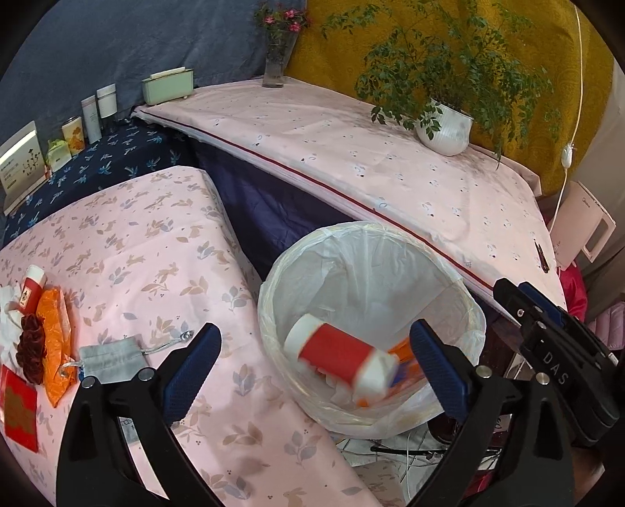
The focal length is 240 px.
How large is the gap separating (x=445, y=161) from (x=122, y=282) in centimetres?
69.3

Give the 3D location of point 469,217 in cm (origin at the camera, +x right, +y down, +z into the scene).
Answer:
(27.1, -6.3, 35.2)

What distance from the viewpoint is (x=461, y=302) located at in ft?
0.847

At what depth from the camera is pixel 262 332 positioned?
0.652 ft

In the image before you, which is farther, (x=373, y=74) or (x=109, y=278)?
(x=373, y=74)

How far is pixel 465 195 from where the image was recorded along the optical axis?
16.09 inches

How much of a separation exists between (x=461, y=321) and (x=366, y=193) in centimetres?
21.6

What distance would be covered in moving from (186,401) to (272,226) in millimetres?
681

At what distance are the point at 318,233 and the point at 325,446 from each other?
0.233m

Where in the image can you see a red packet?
(20, 410)

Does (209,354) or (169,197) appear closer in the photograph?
(209,354)

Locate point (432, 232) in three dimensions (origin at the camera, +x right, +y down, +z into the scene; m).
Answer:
(0.160, -0.028, 0.296)

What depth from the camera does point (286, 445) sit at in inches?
5.79

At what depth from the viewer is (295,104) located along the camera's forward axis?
64.7 cm

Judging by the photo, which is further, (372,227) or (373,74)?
(373,74)

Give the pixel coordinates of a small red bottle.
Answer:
(31, 285)

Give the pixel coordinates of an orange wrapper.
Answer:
(55, 343)

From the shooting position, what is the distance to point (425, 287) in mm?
316

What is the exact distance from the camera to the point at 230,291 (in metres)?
0.236

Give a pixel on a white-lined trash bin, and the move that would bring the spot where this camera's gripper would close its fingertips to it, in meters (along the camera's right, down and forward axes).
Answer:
[391,230], offset (0.106, -0.065, 0.183)

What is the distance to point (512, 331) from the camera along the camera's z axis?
13.49 inches

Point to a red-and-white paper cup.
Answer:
(344, 359)

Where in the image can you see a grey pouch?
[109,359]
